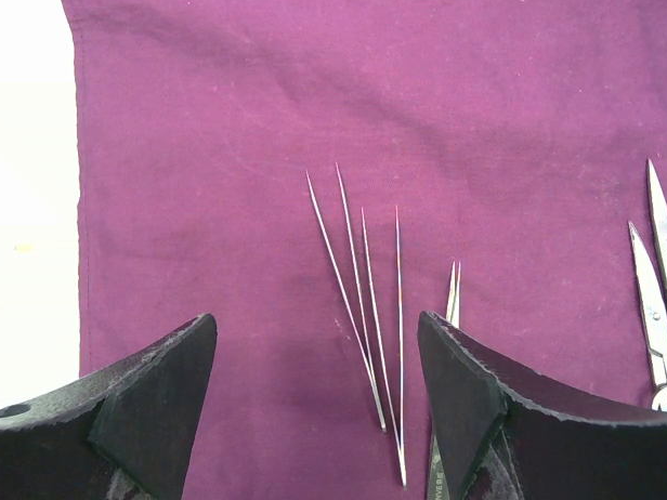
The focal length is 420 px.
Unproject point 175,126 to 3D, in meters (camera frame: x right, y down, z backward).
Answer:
(-0.083, -0.065, -0.223)

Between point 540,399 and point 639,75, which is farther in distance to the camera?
point 639,75

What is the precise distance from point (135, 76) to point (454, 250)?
0.631 ft

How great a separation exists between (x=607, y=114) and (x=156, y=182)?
235 millimetres

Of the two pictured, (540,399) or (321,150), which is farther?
(321,150)

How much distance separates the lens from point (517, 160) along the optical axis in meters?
0.211

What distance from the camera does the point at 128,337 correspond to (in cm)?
20.8

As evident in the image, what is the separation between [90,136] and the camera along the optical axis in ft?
0.739

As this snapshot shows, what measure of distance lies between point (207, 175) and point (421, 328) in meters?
0.138

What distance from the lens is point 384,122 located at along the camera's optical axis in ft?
0.712

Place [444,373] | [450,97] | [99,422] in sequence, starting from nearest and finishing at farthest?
[99,422], [444,373], [450,97]

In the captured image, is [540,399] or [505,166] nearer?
[540,399]

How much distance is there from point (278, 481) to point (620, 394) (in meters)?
0.166

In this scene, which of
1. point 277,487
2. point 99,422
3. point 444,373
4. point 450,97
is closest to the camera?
point 99,422

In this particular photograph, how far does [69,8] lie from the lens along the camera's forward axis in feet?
0.772

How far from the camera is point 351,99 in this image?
0.219 metres

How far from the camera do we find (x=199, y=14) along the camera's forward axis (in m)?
0.230

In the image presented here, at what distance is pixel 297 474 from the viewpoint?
0.642ft

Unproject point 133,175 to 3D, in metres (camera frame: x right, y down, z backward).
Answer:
(-0.104, -0.039, -0.220)

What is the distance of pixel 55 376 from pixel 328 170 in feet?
0.562

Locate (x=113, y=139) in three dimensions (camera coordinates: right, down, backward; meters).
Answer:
(-0.117, -0.059, -0.224)

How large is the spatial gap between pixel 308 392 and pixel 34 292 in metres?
0.150

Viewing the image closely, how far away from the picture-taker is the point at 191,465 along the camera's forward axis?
0.650 ft
